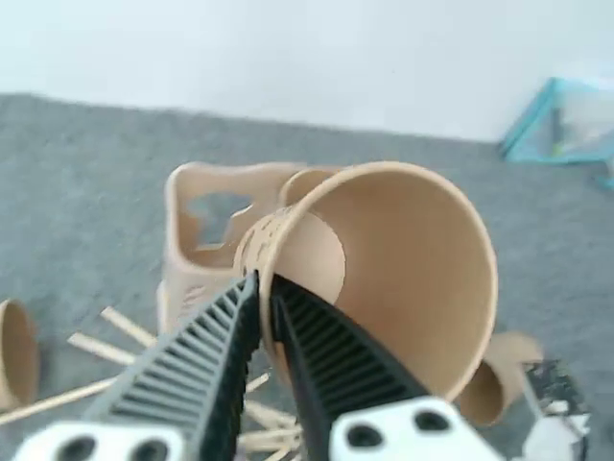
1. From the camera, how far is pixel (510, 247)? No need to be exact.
20 inches
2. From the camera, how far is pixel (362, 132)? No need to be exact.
22 inches
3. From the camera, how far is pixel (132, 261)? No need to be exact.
15 inches
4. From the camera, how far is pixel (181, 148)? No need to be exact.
19 inches
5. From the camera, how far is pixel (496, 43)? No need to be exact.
18 inches
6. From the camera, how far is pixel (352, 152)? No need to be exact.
21 inches
